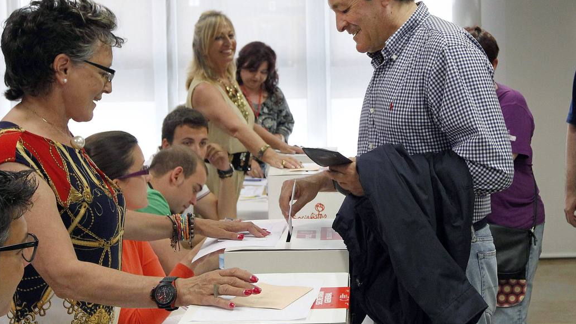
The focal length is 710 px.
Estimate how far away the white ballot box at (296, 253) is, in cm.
157.5
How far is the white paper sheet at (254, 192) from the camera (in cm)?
378.1
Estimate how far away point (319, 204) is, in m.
2.391
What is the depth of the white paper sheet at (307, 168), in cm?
274.0
